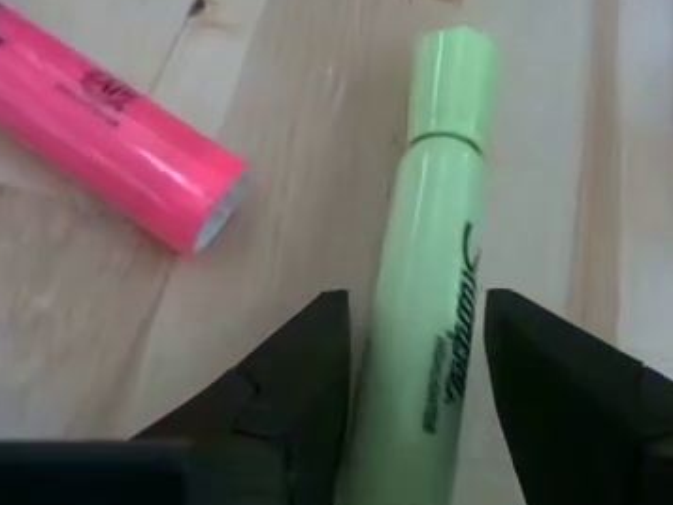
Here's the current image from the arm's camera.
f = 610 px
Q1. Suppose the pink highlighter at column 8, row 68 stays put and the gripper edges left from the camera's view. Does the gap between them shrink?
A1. yes

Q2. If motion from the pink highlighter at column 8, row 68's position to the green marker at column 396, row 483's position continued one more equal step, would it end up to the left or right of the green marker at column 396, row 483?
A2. right

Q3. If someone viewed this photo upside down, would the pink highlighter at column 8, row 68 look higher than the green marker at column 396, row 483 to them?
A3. no

